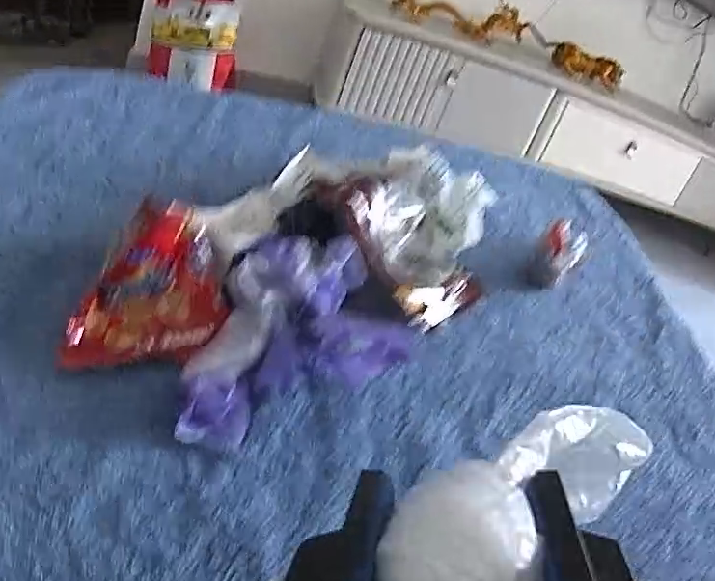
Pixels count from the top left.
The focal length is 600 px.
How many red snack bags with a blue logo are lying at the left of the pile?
There is one red snack bag there.

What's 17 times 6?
17 times 6 is 102.

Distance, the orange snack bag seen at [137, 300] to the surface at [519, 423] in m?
0.202 m

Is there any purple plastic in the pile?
Yes, there is.

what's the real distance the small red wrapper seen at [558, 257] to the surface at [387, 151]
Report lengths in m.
0.195 m

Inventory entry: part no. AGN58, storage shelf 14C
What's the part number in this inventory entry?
The part number is AGN58.

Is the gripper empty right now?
No, it's holding something.

